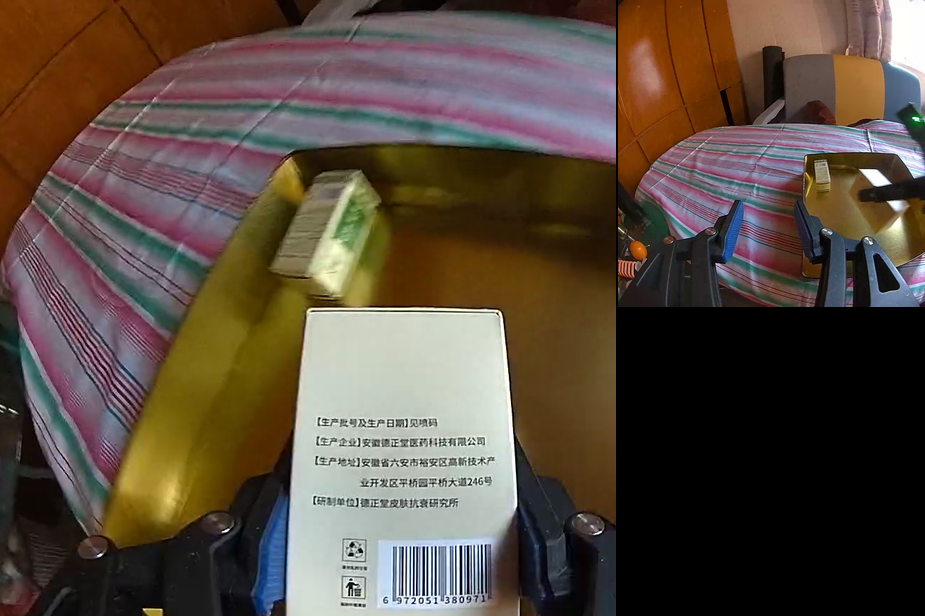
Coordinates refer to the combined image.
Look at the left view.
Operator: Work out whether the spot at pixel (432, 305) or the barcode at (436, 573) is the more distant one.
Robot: spot at pixel (432, 305)
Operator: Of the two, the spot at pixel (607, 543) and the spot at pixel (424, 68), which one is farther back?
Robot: spot at pixel (424, 68)
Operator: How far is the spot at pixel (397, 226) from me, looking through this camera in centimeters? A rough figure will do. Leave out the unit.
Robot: 27
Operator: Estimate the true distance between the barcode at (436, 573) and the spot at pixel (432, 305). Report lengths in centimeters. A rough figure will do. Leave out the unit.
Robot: 17
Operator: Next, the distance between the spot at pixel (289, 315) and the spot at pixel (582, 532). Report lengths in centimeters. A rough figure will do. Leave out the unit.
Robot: 22
